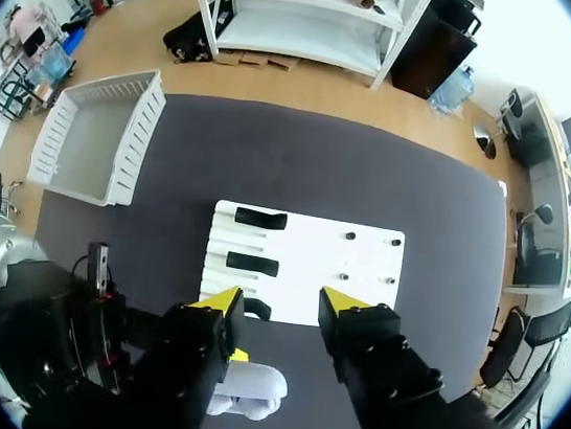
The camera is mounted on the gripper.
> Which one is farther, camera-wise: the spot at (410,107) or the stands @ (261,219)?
spot at (410,107)
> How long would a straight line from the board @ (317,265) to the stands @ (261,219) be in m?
0.100
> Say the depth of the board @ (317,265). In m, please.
0.301
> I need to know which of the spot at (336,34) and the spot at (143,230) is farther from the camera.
spot at (336,34)
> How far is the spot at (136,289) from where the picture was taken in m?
0.278
